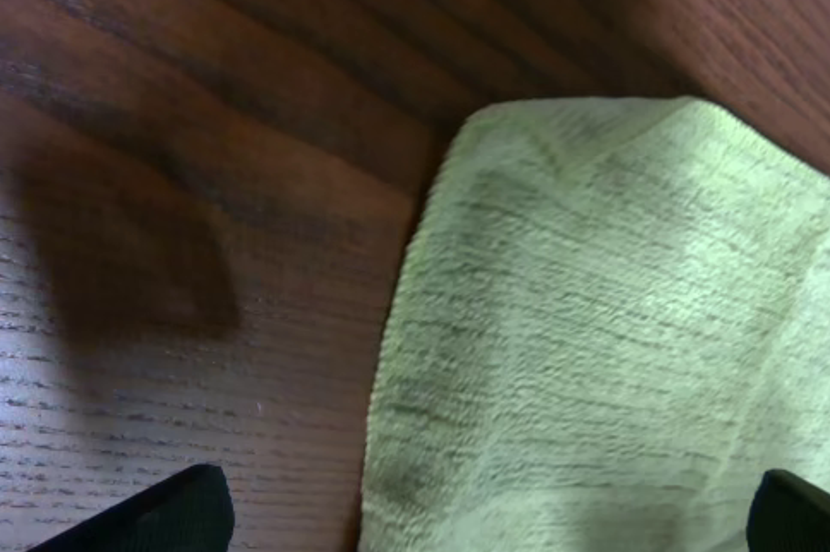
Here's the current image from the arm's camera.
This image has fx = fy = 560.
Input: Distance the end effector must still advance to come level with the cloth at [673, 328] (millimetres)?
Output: 84mm
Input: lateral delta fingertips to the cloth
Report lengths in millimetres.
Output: Right: 61mm
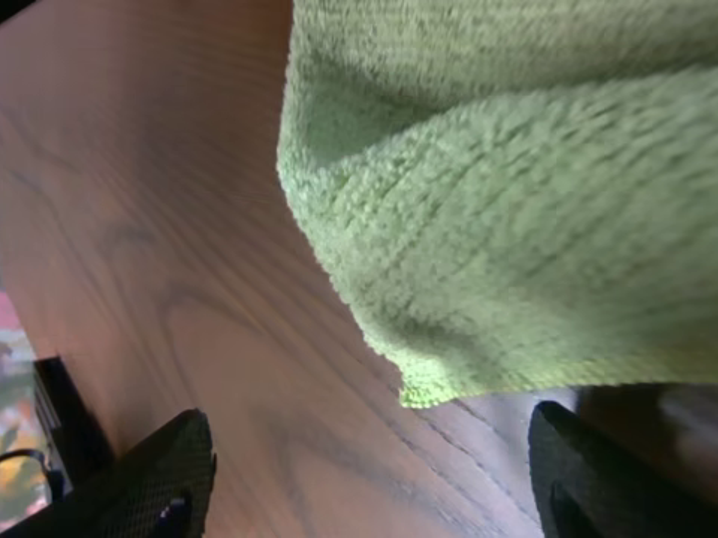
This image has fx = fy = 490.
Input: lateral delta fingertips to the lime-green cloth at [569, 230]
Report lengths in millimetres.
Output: Right: 28mm
